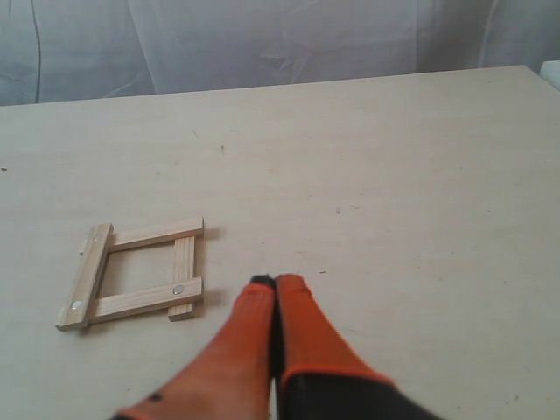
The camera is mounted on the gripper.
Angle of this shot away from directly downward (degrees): 51
